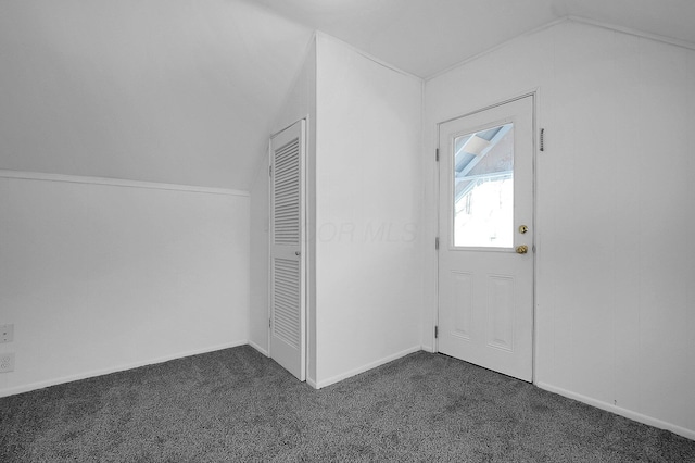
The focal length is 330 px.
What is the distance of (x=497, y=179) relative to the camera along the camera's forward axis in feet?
7.74

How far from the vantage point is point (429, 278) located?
2781mm

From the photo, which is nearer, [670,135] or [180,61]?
[670,135]

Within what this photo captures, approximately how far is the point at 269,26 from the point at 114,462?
243 centimetres

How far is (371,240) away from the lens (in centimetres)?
248

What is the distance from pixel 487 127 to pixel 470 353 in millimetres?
1695

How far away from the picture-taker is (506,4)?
74.9 inches

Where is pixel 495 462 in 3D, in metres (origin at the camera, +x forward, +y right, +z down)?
(1.44, 0.65, 1.01)

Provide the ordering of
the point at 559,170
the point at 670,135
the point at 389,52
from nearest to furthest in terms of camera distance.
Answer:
1. the point at 670,135
2. the point at 559,170
3. the point at 389,52

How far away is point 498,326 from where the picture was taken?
2.33m

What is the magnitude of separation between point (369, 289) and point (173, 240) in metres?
1.63

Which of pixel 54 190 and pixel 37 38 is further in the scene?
pixel 54 190

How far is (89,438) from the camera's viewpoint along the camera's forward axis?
63.1 inches

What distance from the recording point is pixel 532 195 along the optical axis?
2168 millimetres

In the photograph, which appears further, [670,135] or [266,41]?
[266,41]

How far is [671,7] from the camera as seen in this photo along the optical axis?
1.46 meters

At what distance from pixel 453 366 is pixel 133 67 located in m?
2.92

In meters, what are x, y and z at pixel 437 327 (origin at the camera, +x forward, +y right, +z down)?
(2.73, 0.75, 0.80)

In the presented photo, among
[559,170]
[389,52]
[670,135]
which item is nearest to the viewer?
[670,135]

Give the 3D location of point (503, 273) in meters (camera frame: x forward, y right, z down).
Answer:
(2.31, 1.10, 0.30)

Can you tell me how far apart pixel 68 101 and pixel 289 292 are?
1.81m

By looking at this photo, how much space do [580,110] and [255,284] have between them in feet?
8.90

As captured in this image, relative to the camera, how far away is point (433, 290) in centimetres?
275
